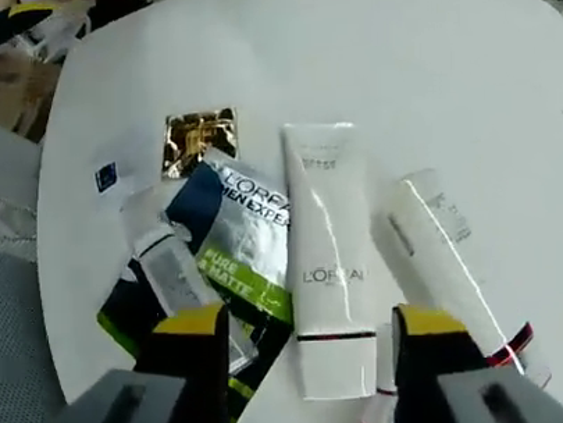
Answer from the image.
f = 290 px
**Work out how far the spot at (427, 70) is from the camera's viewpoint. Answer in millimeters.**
About 252 millimeters.

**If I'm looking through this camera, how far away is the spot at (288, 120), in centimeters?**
I'd estimate 23.0 centimeters.

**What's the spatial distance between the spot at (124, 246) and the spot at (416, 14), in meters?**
About 0.437 meters, straight-line.

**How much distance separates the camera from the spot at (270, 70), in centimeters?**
Around 26.0 centimeters.

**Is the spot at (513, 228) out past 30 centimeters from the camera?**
no

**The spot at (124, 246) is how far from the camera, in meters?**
That's 0.192 meters.

